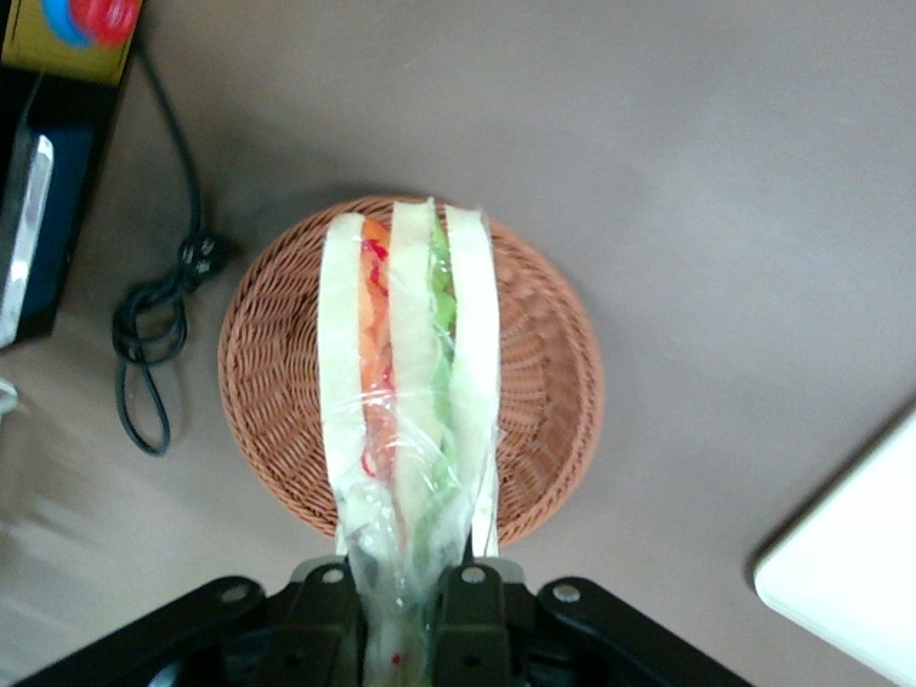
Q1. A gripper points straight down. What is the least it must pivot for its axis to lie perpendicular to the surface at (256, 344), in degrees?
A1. 58°

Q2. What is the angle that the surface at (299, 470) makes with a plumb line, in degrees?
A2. 36°

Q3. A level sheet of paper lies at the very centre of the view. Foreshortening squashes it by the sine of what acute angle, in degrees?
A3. 71°

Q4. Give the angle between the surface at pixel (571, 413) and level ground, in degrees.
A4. 68°

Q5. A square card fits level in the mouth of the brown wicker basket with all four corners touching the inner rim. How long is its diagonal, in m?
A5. 0.27 m

